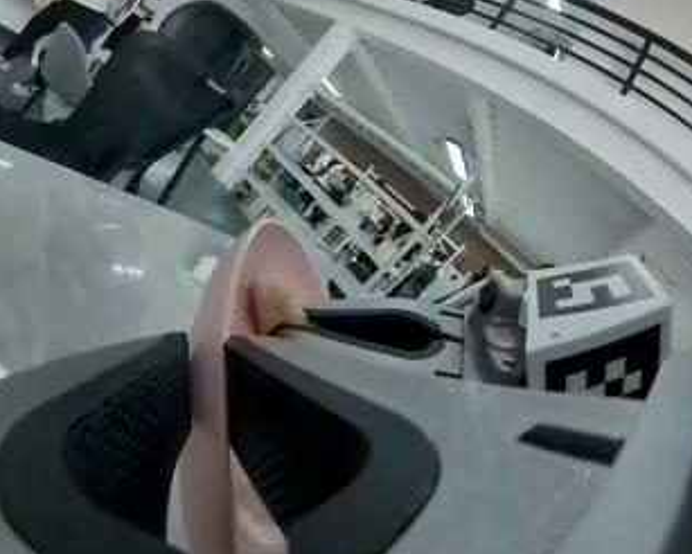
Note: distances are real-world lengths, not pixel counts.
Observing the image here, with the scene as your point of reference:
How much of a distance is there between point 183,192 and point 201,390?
2.935 metres

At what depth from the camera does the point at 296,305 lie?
0.679ft

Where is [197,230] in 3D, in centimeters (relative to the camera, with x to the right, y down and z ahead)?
(-31.8, -9.1, 69.4)

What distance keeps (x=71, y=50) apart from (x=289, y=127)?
9.704ft

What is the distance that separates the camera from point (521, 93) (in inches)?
102.14

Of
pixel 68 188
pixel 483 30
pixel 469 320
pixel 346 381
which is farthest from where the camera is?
pixel 483 30

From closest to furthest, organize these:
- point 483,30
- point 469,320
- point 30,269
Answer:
point 469,320, point 30,269, point 483,30

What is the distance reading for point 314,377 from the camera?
9.0cm

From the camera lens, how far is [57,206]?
36.2 centimetres

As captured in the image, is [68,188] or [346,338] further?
[68,188]

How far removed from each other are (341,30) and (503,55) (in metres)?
1.694

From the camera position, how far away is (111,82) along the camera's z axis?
0.505 metres

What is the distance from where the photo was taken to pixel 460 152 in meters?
4.686

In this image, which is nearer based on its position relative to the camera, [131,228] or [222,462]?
[222,462]

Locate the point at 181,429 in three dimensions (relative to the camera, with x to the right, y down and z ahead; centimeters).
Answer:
(-5.0, 5.4, 10.6)

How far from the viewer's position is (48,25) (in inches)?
46.99

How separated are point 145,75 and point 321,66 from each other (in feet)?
10.518

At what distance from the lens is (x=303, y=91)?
3268mm

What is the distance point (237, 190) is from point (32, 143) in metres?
3.261

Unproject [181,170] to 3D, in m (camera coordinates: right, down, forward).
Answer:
(-0.925, -0.596, 1.729)

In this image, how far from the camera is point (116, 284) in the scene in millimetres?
389

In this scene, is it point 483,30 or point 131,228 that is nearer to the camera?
point 131,228

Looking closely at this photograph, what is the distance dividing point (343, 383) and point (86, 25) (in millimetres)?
2581
